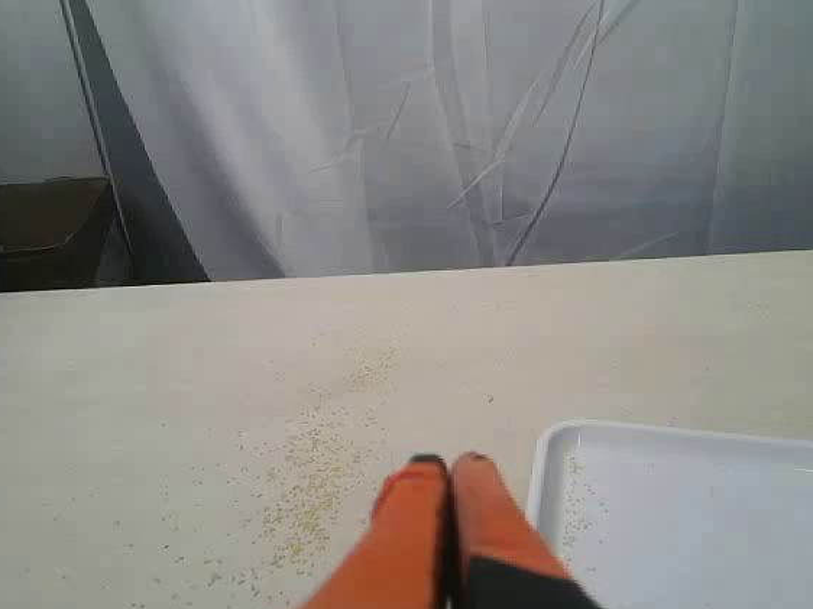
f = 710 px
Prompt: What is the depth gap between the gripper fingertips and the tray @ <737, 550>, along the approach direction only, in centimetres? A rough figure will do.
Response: 20cm forward.

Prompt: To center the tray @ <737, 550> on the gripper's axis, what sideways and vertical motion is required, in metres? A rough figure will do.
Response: The in-plane displacement from the gripper axis to the tray @ <737, 550> amounts to 0.15m to the right and 0.17m down.

